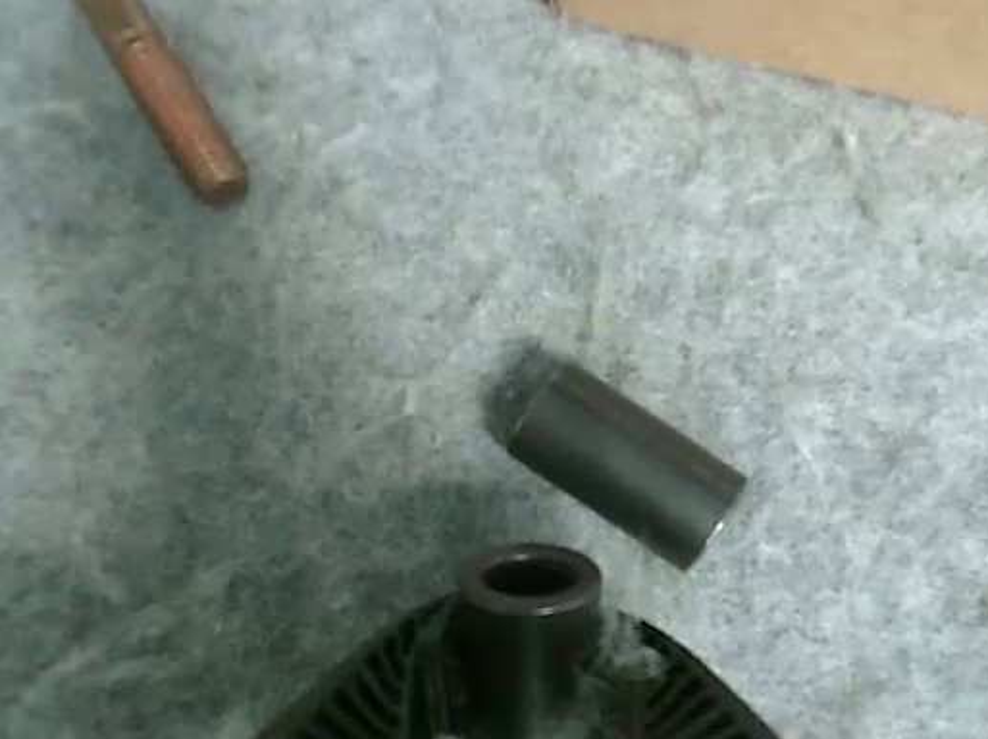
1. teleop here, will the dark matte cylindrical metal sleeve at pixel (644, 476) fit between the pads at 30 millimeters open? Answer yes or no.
Yes
